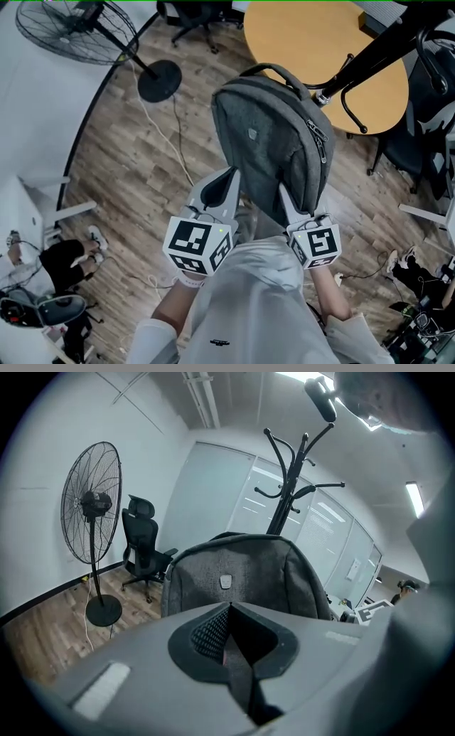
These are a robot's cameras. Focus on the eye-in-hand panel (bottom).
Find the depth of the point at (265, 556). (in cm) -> 18 centimeters
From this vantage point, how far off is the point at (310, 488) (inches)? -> 9 inches
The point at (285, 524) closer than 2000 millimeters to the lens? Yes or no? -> yes
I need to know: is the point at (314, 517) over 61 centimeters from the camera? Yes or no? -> yes
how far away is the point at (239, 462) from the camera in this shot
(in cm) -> 130 centimeters
